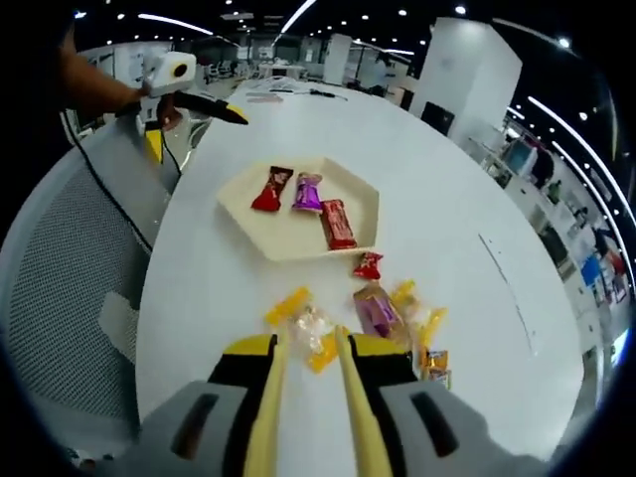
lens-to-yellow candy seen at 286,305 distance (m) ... 0.19
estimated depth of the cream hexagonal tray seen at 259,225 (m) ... 0.25
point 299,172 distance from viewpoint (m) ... 0.33
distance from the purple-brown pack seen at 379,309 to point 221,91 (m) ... 5.44
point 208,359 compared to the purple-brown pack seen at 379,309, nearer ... point 208,359
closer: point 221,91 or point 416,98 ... point 416,98
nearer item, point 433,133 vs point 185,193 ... point 185,193
